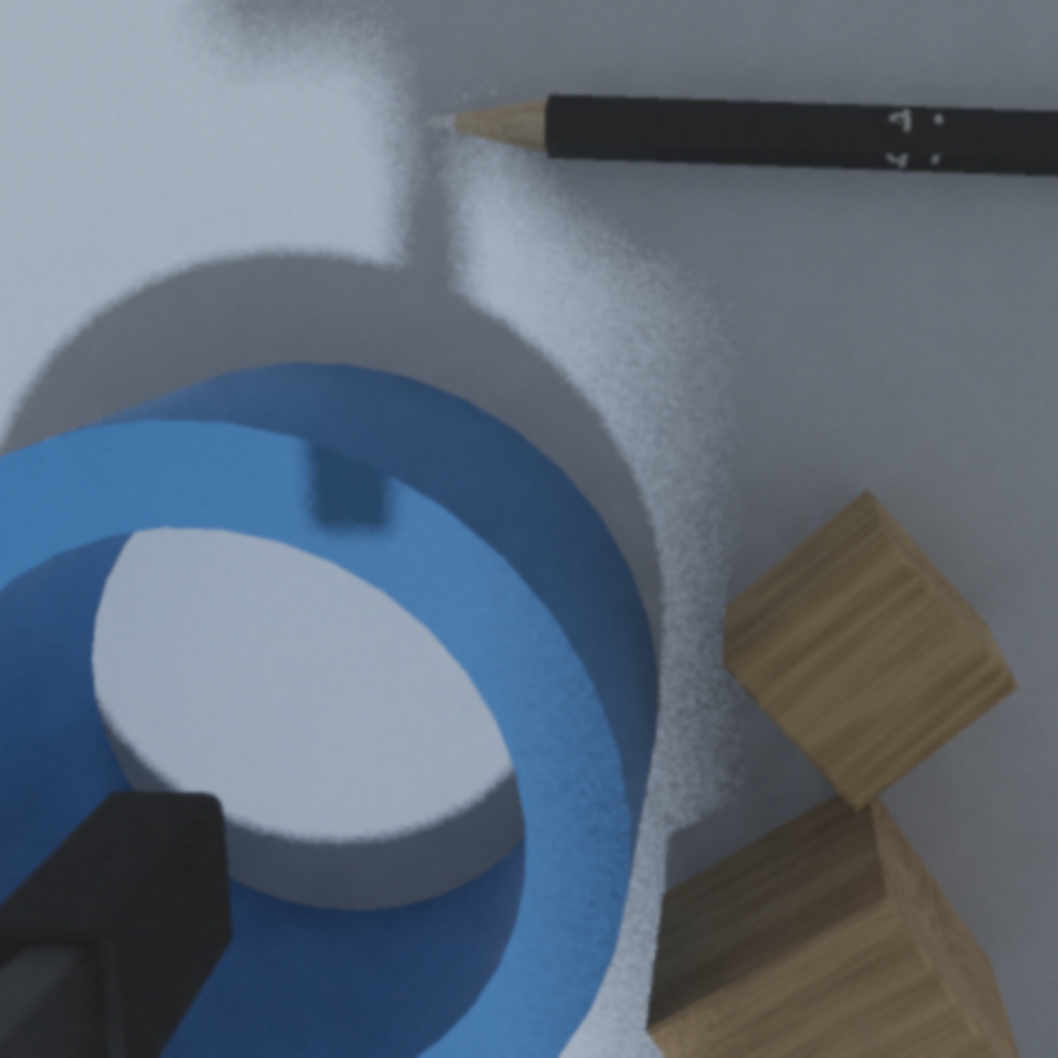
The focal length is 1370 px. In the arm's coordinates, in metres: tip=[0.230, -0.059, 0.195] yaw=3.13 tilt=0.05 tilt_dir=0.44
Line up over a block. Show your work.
Block: pixel (862, 651)
Spot straight below the gripper: (718, 533)
Gap right in the picture ≈ 0.019 m
Gap up in the picture ≈ -0.008 m
Picture right, in the arm's axes = (cos(yaw), sin(yaw)) = (cos(3.13), sin(3.13)) = (-1.000, 0.012)
Picture up, in the arm's axes = (-sin(yaw), cos(yaw)) = (-0.012, -1.000)
Move = gap right · picture right + gap up · picture up = 0.019 · (-1.000, 0.012) + (-0.008) · (-0.012, -1.000) = (-0.019, 0.008) m
New position = tip + move = (0.230, -0.059) + (-0.019, 0.008) = (0.211, -0.051) m
Length of the move = √((-0.019)² + 0.008²) = 0.021 m
Already lined up (within 0.02 m)? 0.021 ≥ 0.02, so no
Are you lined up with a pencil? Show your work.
Pencil: pixel (926, 139)
Spot straight below the gripper: (718, 533)
Gap right in the picture ≈ 0.026 m
Gap up in the picture ≈ 0.055 m
Picture right, in the arm's axes = (cos(yaw), sin(yaw)) = (cos(3.13), sin(3.13)) = (-1.000, 0.012)
Picture up, in the arm's axes = (-sin(yaw), cos(yaw)) = (-0.012, -1.000)
Move = gap right · picture right + gap up · picture up = 0.026 · (-1.000, 0.012) + 0.055 · (-0.012, -1.000) = (-0.027, -0.055) m
New position = tip + move = (0.230, -0.059) + (-0.027, -0.055) = (0.203, -0.114) m
Length of the move = √((-0.027)² + (-0.055)²) = 0.061 m
Lined up (within 0.02 m)? 0.061 ≥ 0.02, so no
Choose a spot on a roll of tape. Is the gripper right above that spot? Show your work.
Roll of tape: pixel (411, 534)
Spot straight below the gripper: (718, 533)
Gap right in the picture ≈ -0.033 m
Gap up in the picture ≈ 0.012 m
Picture right, in the arm's axes = (cos(yaw), sin(yaw)) = (cos(3.13), sin(3.13)) = (-1.000, 0.012)
Picture up, in the arm's axes = (-sin(yaw), cos(yaw)) = (-0.012, -1.000)
Move = gap right · picture right + gap up · picture up = -0.033 · (-1.000, 0.012) + 0.012 · (-0.012, -1.000) = (0.033, -0.012) m
New position = tip + move = (0.230, -0.059) + (0.033, -0.012) = (0.263, -0.071) m
Length of the move = √(0.033² + (-0.012)²) = 0.035 m
Lined up (within 0.02 m)? 0.035 ≥ 0.02, so no
